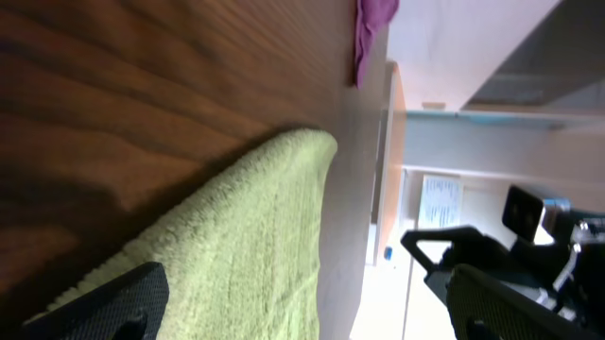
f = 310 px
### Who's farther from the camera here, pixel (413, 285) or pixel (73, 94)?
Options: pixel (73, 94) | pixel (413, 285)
pixel (413, 285)

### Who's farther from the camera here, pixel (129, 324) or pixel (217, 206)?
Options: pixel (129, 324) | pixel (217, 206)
pixel (217, 206)

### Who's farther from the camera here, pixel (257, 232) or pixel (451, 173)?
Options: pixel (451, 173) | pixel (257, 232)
pixel (451, 173)

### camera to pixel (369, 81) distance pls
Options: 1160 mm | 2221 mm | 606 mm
606 mm

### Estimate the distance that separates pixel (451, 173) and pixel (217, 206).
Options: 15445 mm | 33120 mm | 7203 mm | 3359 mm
3359 mm

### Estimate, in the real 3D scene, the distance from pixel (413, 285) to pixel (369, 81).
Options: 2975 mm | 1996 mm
2975 mm

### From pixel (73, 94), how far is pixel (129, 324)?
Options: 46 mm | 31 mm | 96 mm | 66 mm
66 mm

